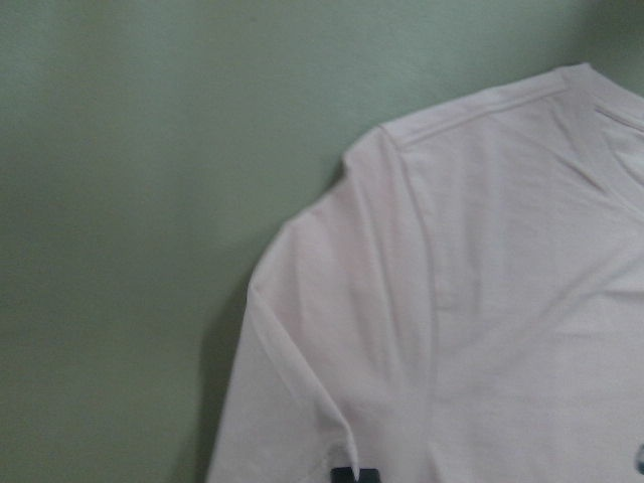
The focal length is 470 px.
Distance from the surface at (100, 262) to the sleeve located at (333, 331)? Report lengths in cm. Answer 'NOT_FOUND' if you can't see it.
10.9
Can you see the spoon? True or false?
False
camera to the surface at (493, 400) distance pls
Report lengths in cm.
24.0
Depth to the surface at (604, 35), please. Report lengths in cm.
30.6
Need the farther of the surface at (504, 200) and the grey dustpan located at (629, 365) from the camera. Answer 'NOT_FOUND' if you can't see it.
NOT_FOUND
